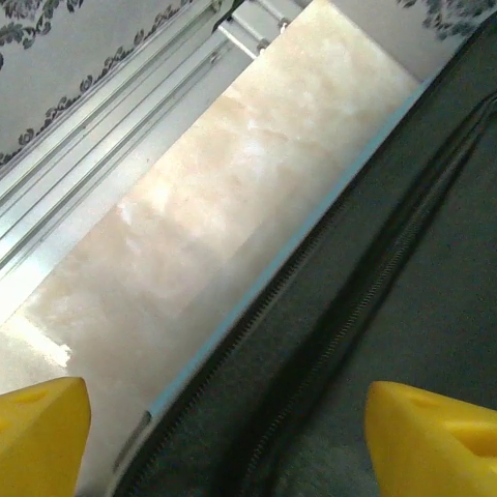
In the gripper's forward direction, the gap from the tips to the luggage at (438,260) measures 9.0 centimetres.
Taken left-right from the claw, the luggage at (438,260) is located 9.3 centimetres right.
